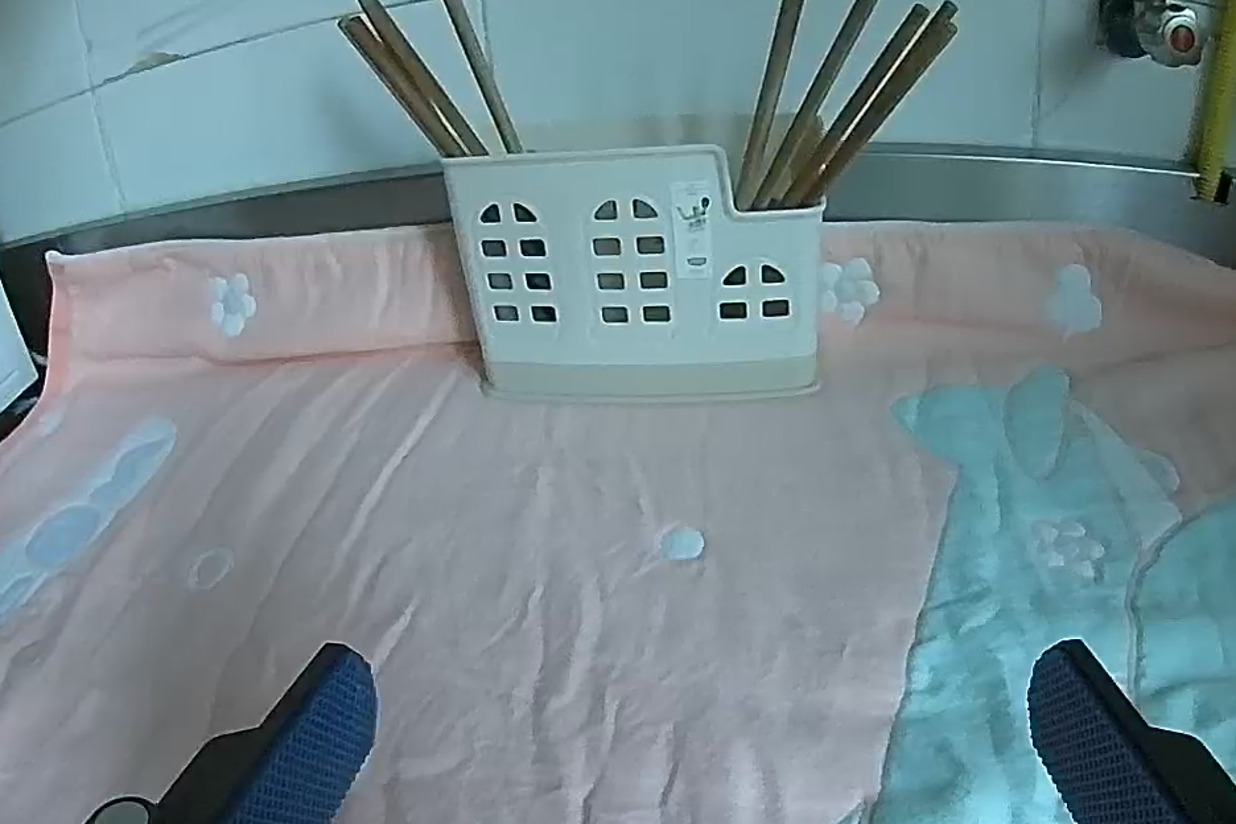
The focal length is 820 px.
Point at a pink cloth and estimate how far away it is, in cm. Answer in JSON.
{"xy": [621, 732], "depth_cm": 26.9}
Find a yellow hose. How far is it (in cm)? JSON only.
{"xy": [1215, 141], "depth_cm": 41.6}
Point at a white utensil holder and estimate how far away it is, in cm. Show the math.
Pixel: (621, 279)
Edges: (466, 281), (819, 268)
Size in the image = √((819 − 466)² + (281 − 268)²) = 353 px
Actual size ≈ 18.7 cm
Depth = focal length × actual size / size in the image = 820 × 18.7 / 353 = 43.4 cm
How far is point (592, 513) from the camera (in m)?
0.370
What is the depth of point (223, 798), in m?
0.069
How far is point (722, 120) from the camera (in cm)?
46.2
